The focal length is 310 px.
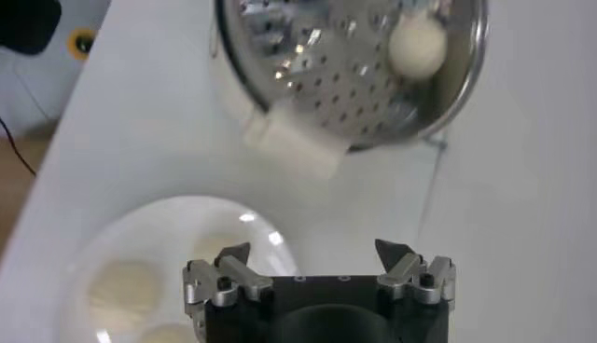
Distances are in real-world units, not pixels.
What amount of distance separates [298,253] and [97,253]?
277mm

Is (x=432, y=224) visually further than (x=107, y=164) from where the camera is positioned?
Yes

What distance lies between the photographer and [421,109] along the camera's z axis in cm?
39.0

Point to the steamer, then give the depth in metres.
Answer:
(354, 102), 0.364 metres

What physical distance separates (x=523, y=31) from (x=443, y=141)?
23.2 cm

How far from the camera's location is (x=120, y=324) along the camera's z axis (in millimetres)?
393

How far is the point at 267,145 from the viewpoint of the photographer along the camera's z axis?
276 millimetres

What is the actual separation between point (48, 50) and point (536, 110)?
3.518 ft

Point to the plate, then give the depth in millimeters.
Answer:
[167,224], 411 millimeters

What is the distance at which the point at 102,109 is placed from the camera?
15.49 inches

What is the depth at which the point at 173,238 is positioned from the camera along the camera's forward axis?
1.374 feet

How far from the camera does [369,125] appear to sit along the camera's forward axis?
372 mm

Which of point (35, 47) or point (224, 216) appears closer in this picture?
point (224, 216)

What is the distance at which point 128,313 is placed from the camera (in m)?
0.40

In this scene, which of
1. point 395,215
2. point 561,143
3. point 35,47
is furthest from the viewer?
point 35,47

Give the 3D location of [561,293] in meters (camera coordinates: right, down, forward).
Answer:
(0.343, 0.153, 0.400)

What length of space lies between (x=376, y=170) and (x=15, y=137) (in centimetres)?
92.5

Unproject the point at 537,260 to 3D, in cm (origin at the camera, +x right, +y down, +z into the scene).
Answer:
(33.1, 11.7, 42.5)

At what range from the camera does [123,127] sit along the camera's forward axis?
403 millimetres
